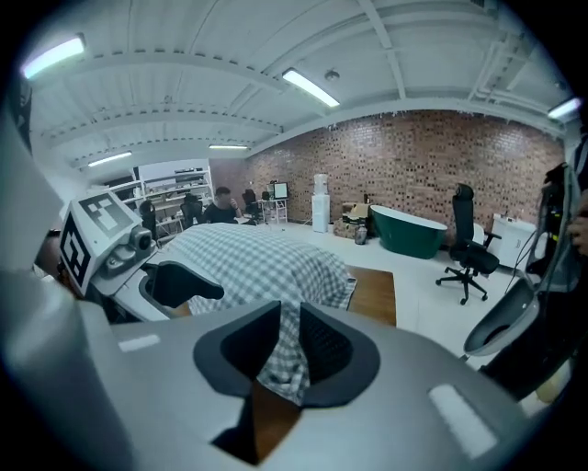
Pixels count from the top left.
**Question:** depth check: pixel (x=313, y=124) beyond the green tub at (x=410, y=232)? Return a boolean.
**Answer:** True

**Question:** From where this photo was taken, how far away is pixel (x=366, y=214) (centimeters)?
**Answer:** 231.3 cm

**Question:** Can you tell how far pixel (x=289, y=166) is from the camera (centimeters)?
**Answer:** 361.0 cm

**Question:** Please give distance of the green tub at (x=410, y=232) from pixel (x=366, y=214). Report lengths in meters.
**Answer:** 0.811 m

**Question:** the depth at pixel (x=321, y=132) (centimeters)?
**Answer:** 279.6 cm

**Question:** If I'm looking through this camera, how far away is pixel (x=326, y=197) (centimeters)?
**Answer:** 291.3 cm

